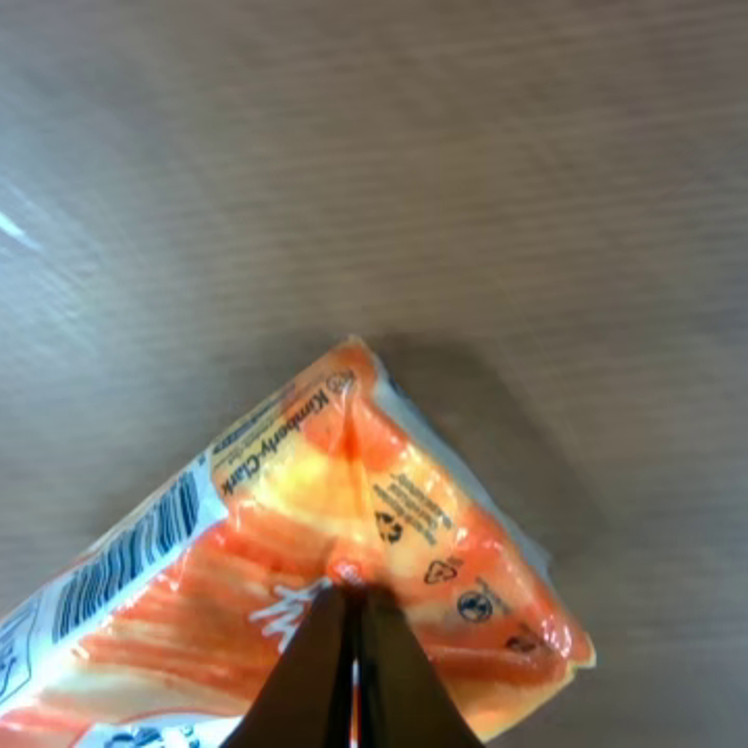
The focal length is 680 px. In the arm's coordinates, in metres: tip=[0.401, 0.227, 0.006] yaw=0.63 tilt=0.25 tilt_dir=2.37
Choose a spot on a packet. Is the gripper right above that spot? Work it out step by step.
Packet: at (327, 497)
Spot straight below the gripper: (359, 561)
Offset right in the image ≈ -0.003 m
Offset up in the image ≈ 0.021 m
Image right, in the arm's axes = (cos(yaw), sin(yaw)) = (cos(0.63), sin(0.63)) = (0.808, 0.589)
Image up, in the arm's axes = (-sin(yaw), cos(yaw)) = (-0.589, 0.808)
Move = offset right · image right + offset up · image up = -0.003 · (0.808, 0.589) + 0.021 · (-0.589, 0.808) = (-0.015, 0.015) m
Goal = tip + move = (0.401, 0.227) + (-0.015, 0.015) = (0.386, 0.242) m
Length of the move = √((-0.015)² + 0.015²) = 0.021 m
Lined up (within 0.02 m)? 0.021 ≥ 0.02, so no
